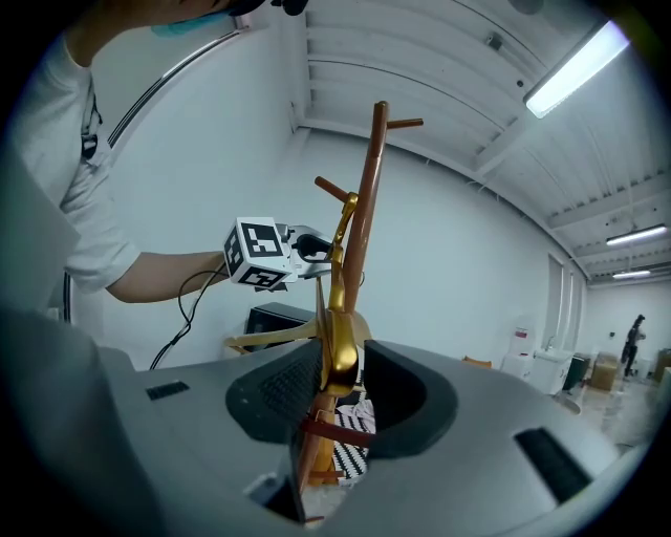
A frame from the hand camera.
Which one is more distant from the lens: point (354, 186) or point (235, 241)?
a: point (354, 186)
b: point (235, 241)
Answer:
a
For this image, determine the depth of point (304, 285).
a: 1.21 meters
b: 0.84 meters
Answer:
a
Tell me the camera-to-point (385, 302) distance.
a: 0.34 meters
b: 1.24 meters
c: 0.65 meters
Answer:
b
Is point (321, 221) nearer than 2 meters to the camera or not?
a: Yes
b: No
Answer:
a
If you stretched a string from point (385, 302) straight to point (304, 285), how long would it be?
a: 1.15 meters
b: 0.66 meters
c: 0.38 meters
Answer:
b
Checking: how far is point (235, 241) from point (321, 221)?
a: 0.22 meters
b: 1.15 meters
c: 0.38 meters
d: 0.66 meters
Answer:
b
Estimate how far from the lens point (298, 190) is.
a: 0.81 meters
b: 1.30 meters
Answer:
b
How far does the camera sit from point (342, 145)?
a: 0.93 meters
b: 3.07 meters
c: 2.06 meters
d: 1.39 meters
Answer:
d
